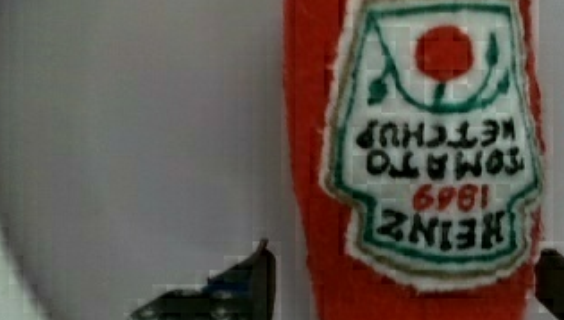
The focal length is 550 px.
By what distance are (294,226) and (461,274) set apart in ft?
0.21

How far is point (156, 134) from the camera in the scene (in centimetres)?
18.7

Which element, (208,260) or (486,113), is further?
(208,260)

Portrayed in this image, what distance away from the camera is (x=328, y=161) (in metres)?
0.14

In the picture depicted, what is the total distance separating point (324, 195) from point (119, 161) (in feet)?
0.26

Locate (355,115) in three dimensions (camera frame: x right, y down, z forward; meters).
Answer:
(0.018, -0.011, 0.137)

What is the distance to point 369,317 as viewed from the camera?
0.482 ft

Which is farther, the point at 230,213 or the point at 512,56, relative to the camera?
the point at 230,213

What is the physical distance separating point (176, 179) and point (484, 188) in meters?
0.10

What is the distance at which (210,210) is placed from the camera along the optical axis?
0.19 m

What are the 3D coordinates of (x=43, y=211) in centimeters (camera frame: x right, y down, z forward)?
(-8.0, 1.7, 18.8)

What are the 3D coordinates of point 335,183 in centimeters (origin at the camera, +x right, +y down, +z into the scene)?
(1.4, 0.6, 14.0)

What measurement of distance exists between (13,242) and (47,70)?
5.9cm

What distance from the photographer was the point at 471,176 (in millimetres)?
135

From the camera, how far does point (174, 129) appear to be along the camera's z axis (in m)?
0.19

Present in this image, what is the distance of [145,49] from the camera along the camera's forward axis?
18.5 cm

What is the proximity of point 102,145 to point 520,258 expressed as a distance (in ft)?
0.44

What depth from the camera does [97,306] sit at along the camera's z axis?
0.19 metres

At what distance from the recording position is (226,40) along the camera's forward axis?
185 millimetres

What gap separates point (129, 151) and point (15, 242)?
0.05 metres
